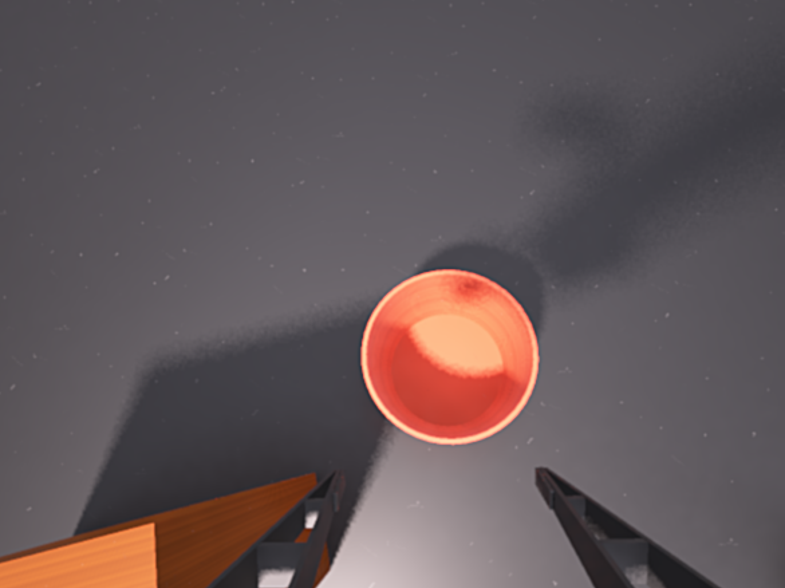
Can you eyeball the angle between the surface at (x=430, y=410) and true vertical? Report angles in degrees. 90
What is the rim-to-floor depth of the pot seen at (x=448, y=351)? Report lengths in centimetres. 7
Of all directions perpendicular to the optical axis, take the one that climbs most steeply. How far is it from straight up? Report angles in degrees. 70
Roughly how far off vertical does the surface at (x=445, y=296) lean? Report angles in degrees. 8
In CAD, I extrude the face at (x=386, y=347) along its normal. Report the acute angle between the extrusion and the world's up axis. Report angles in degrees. 80
